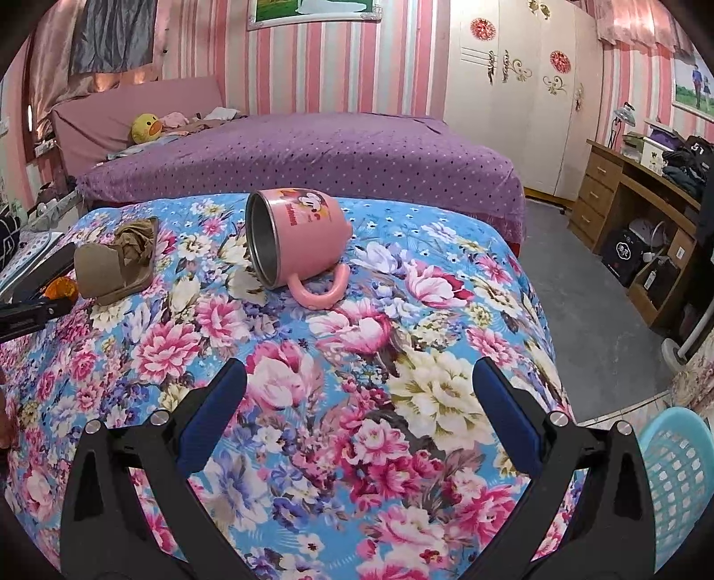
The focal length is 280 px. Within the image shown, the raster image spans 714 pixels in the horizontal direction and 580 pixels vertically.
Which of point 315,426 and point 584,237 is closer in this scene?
point 315,426

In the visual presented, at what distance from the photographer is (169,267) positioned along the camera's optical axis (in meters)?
0.235

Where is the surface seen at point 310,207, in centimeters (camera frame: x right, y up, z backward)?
(-3.3, 5.6, -19.3)

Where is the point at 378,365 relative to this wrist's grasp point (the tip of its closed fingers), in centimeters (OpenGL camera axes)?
(1.2, -1.3, -3.3)

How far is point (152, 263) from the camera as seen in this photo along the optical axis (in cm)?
23.6

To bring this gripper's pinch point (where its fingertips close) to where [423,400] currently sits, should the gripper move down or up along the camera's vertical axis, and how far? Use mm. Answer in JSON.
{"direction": "down", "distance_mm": 29}

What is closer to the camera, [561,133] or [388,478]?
[388,478]

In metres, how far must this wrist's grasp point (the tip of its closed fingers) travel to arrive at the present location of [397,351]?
0.046

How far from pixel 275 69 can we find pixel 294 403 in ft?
10.012

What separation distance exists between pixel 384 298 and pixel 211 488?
0.569 ft

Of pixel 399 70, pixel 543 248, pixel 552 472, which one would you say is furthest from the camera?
pixel 399 70

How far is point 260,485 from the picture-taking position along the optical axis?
0.104 metres

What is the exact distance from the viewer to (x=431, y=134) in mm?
1068

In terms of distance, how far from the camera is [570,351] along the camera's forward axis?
77.2 centimetres

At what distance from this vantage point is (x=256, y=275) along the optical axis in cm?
22.9

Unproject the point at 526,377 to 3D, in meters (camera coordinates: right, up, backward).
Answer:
(0.110, -0.060, -0.147)

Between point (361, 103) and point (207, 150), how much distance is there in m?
2.012

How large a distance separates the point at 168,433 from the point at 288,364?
108 millimetres

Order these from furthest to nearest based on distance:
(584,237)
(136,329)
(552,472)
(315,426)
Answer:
(584,237), (136,329), (315,426), (552,472)

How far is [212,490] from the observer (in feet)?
0.313

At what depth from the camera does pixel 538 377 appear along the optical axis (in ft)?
0.488

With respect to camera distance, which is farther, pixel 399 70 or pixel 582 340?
pixel 399 70

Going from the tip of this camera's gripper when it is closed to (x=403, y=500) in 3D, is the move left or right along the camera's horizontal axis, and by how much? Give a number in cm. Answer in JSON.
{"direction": "right", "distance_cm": 2.1}

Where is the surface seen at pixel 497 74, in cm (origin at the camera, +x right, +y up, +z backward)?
(111.4, 165.3, -148.4)

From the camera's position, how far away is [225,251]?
25.6 cm

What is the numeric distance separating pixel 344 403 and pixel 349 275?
4.53 inches

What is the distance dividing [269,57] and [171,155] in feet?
6.817
